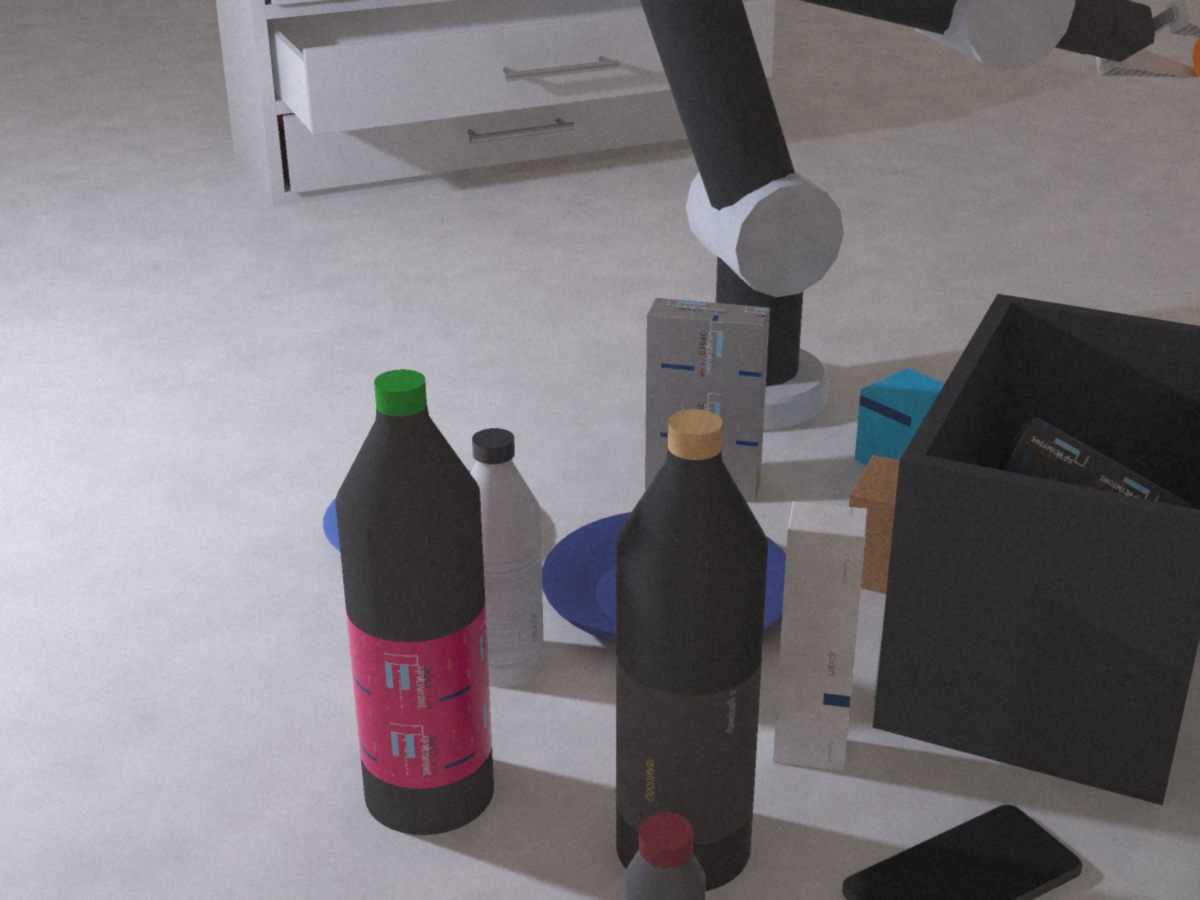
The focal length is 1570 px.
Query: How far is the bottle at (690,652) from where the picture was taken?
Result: 89 centimeters
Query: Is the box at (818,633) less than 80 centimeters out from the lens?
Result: nope
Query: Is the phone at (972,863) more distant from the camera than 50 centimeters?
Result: yep
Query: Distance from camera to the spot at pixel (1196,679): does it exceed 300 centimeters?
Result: nope
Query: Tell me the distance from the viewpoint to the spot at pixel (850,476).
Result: 144 centimeters
